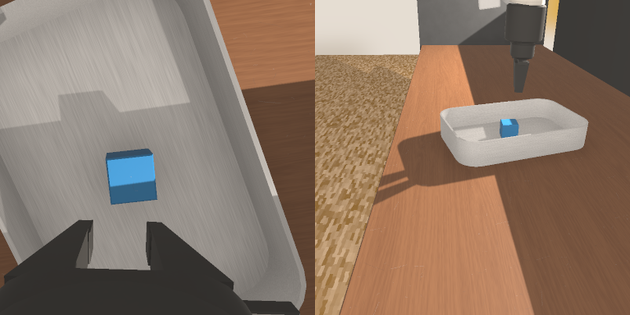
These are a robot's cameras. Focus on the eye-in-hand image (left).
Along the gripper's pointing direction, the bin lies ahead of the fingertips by 4.4 inches.
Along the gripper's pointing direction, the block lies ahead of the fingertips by 3.0 inches.
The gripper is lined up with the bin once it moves 0.1 inches to the left and 2.9 inches up.
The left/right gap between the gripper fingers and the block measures 0.3 inches to the right.
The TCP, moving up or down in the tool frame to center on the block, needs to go 0.5 inches up.
